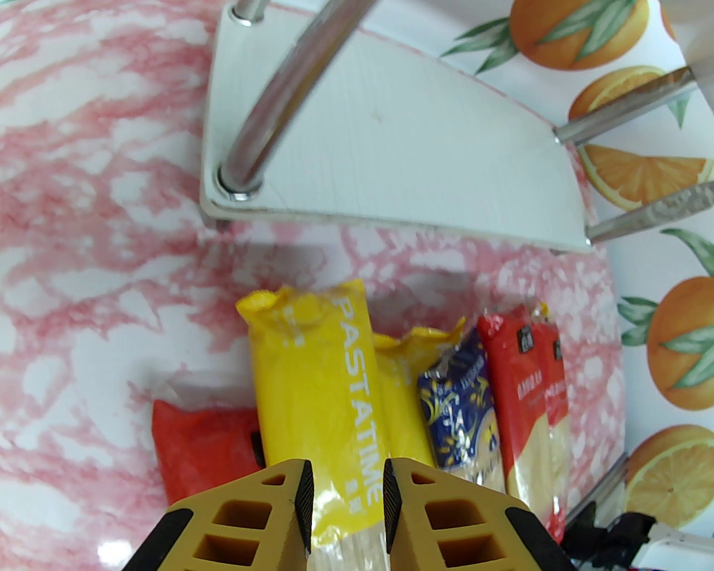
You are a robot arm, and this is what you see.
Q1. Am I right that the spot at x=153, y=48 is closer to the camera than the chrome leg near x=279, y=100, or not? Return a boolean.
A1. false

